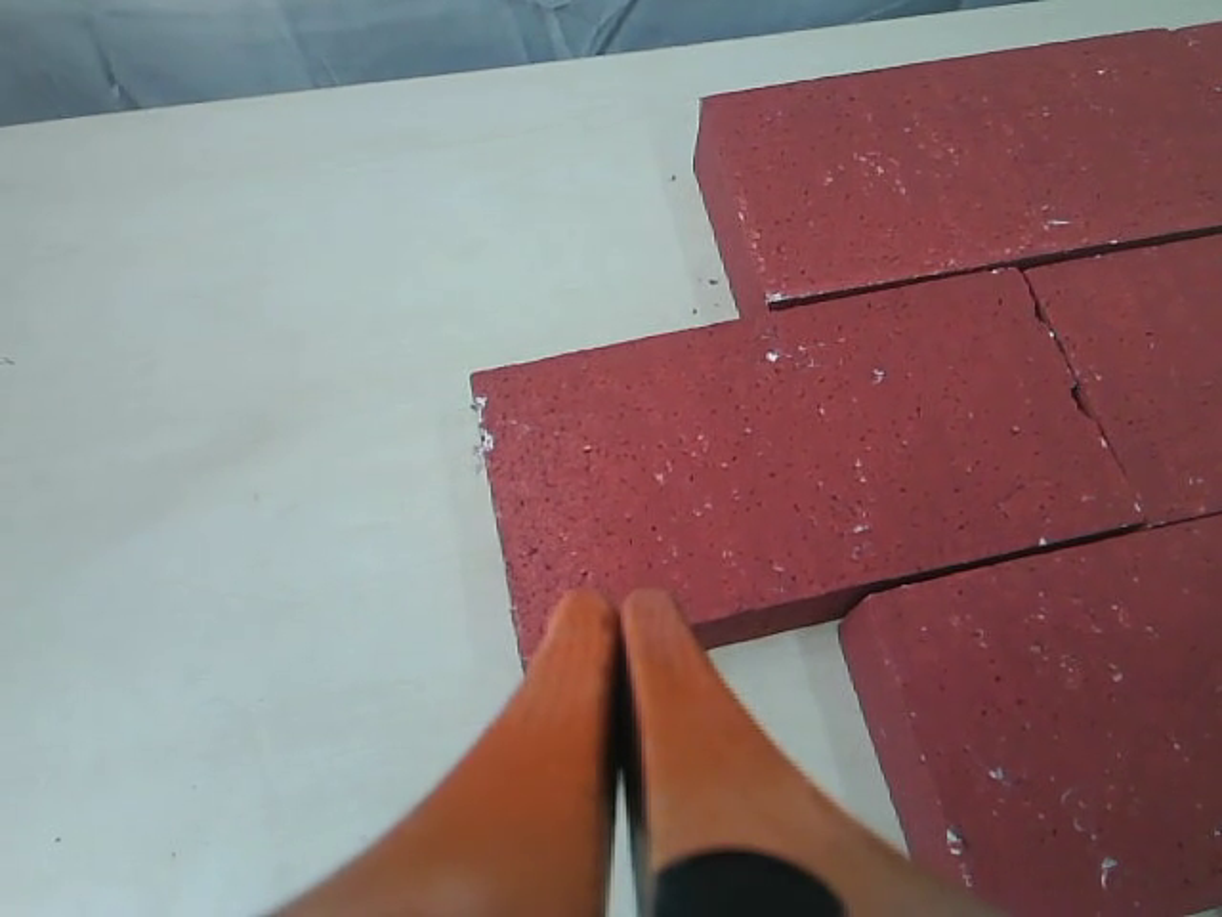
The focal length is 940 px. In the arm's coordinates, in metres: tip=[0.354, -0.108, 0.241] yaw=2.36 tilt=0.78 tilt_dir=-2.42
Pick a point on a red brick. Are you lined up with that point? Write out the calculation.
Red brick: at (948, 167)
Where the gripper would land if lowered straight down: (572, 769)
Offset right in the picture ≈ 0.162 m
Offset up in the picture ≈ 0.254 m
Picture right, in the arm's axes = (cos(yaw), sin(yaw)) = (cos(2.36), sin(2.36)) = (-0.710, 0.704)
Picture up, in the arm's axes = (-sin(yaw), cos(yaw)) = (-0.704, -0.710)
Move = offset right × picture right + offset up × picture up = 0.162 × (-0.710, 0.704) + 0.254 × (-0.704, -0.710) = (-0.294, -0.066) m
Target = tip + move = (0.354, -0.108) + (-0.294, -0.066) = (0.060, -0.174) m
Length of the move = √((-0.294)² + (-0.066)²) = 0.301 m
Lined up (within 0.02 m)? 0.301 ≥ 0.02, so no
